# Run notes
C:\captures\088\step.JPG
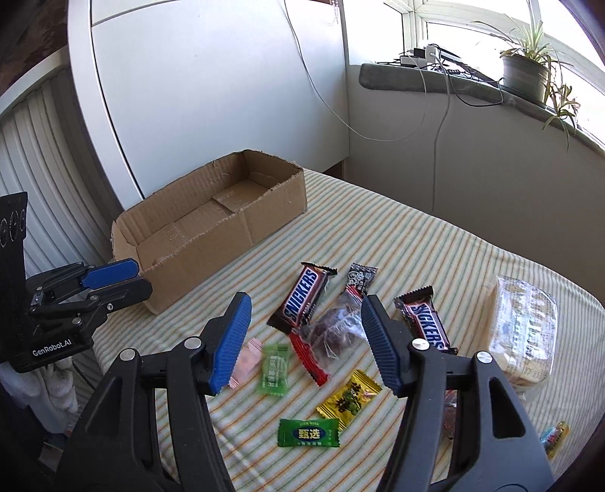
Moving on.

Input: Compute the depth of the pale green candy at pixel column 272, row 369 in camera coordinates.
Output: 167 millimetres
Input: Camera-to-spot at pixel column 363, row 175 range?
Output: 741 millimetres
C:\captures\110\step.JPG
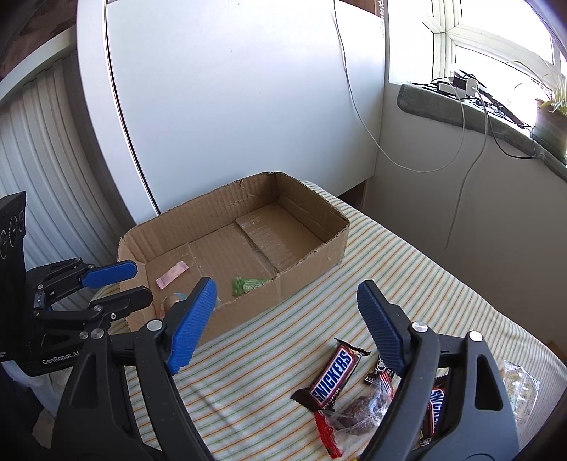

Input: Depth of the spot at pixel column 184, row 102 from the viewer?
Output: 240 millimetres
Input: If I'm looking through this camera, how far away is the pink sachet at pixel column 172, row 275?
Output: 253 millimetres
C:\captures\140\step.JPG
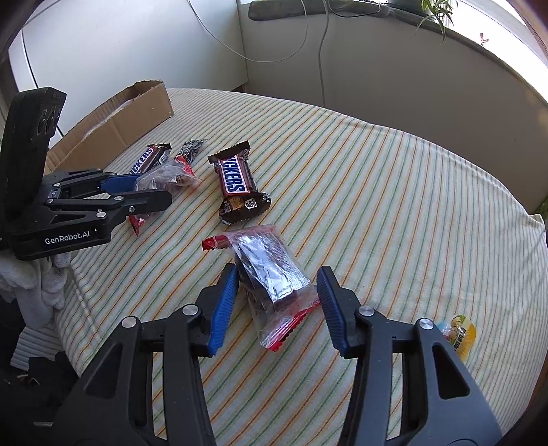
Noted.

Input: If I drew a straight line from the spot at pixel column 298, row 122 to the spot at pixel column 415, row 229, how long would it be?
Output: 176 millimetres
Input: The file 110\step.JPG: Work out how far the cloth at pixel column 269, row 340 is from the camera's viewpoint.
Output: 199 millimetres
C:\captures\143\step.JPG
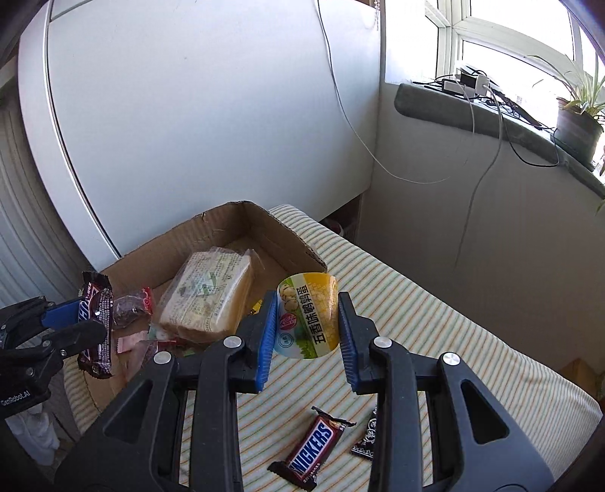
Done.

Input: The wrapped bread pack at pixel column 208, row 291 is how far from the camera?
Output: 205 millimetres
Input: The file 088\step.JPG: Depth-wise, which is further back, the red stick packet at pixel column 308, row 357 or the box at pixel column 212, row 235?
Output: The box
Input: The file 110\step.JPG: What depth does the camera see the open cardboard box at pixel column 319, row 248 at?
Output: 205 millimetres
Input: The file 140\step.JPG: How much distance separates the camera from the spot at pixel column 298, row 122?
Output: 236 millimetres
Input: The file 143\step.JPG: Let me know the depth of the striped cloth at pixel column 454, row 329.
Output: 203 millimetres
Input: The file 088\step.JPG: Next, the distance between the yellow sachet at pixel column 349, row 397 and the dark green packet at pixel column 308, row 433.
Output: 41 millimetres
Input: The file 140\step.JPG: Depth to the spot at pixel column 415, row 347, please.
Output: 53 millimetres
